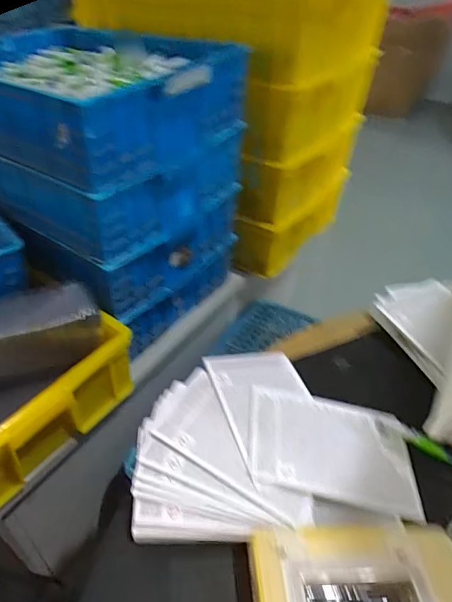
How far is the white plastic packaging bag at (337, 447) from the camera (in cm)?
45.1
